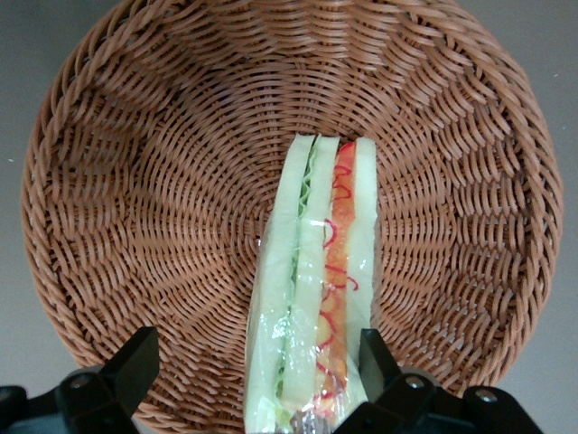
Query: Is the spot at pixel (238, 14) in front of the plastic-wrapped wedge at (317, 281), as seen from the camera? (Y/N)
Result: N
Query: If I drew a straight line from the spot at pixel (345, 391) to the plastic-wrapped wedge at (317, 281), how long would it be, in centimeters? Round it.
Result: 4
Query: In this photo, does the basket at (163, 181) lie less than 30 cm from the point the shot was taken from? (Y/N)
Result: Y
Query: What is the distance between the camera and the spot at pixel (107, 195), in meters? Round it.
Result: 0.22
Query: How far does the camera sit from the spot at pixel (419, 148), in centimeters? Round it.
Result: 22
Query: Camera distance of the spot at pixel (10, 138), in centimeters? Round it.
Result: 24
